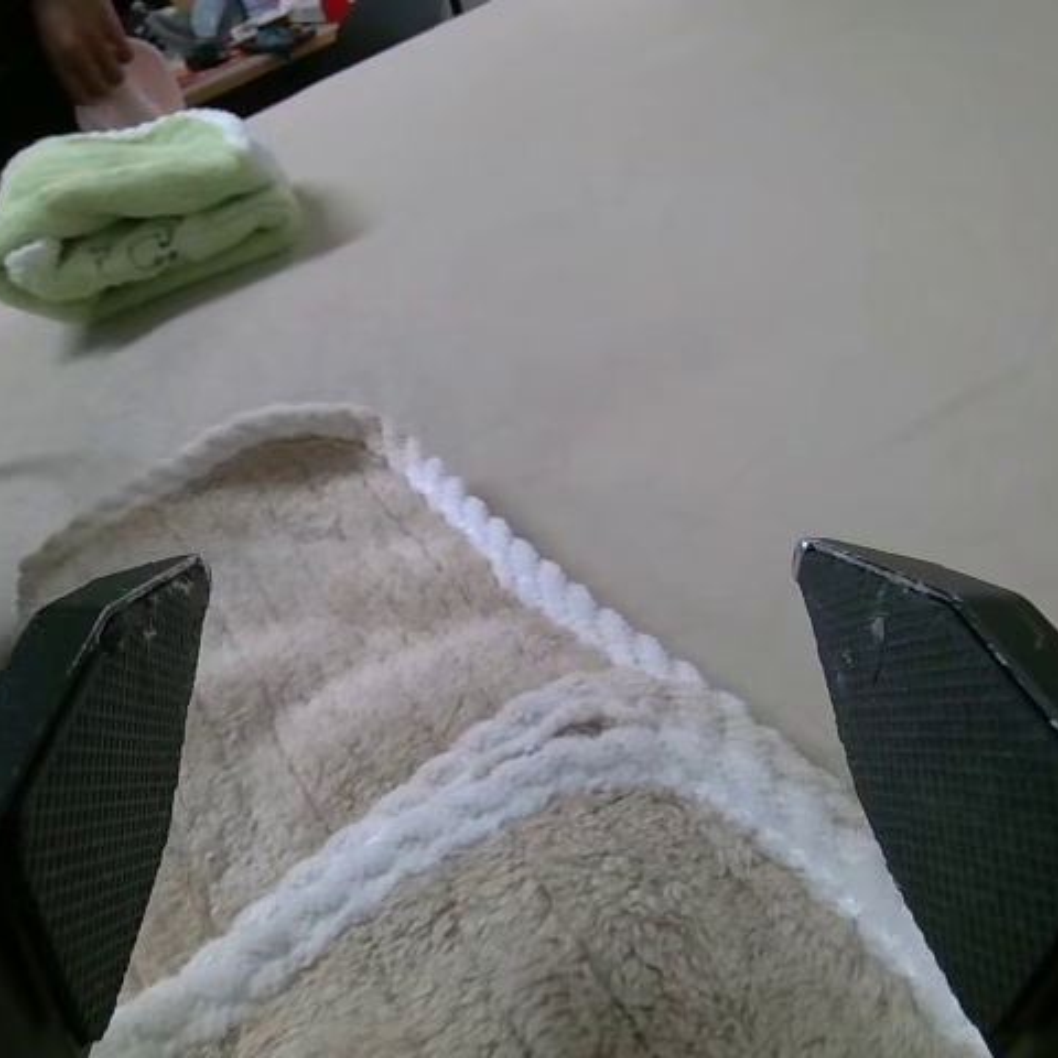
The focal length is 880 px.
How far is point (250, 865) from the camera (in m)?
0.145
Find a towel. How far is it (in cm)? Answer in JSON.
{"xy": [104, 221], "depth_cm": 38.5}
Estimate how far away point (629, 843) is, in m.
0.125
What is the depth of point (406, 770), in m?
0.147
